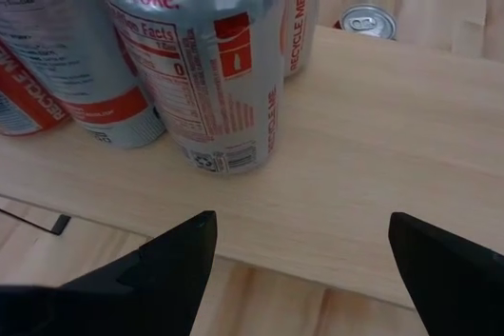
Is the red can at (16, 108) closer to the camera than the silver can at (367, 20)? Answer closer if so, farther if not.
closer
With respect to the white can at (296, 57), what is the relative position of the silver can at (367, 20) along the camera's left/right, up/down and forward/back axes?
right by 7.3 centimetres, then up by 7.0 centimetres, then forward by 8.9 centimetres
Need to move the gripper away from the red can at (16, 108) — which way sideways should it go?
right
As seen in this image, should the gripper go down or up to get clear of the red can at (16, 108)?
down
